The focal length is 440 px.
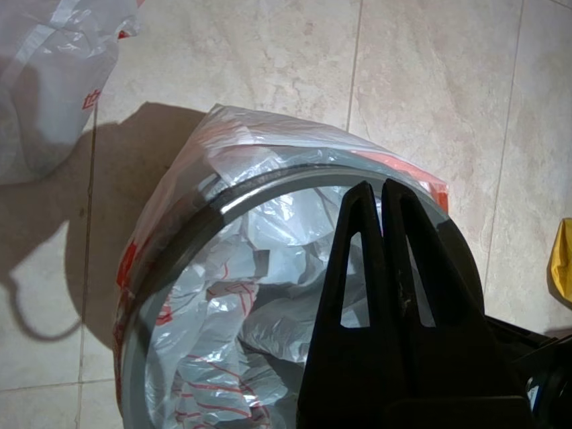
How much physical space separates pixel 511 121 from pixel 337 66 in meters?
0.329

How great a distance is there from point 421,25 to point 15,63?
0.493 meters

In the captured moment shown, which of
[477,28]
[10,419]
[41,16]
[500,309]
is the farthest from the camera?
[500,309]

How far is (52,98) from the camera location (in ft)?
1.402

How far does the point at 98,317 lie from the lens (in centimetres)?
51.9

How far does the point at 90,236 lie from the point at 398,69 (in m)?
0.448

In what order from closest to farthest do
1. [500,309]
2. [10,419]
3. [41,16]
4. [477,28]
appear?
[41,16] < [10,419] < [477,28] < [500,309]

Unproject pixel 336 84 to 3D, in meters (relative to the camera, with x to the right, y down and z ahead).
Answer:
(0.067, -0.173, 0.577)

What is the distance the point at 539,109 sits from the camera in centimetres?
70.6

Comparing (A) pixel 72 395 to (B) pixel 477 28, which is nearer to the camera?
(A) pixel 72 395

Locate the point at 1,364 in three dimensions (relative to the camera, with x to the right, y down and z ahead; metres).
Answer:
(-0.296, 0.158, 0.494)

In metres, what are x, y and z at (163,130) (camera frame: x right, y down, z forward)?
(-0.138, -0.096, 0.517)

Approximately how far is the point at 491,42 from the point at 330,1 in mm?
284

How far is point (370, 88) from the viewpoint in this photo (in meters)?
0.594

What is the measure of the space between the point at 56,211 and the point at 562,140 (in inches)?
31.12

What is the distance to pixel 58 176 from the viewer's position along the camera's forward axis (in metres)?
0.489

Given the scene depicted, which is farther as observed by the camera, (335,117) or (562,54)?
(562,54)

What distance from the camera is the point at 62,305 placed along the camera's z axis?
506mm

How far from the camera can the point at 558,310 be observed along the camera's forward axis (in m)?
0.779

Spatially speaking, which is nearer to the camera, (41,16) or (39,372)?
(41,16)

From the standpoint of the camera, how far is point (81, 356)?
1.704 feet

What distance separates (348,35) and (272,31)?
105 mm

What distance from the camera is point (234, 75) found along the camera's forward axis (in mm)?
534
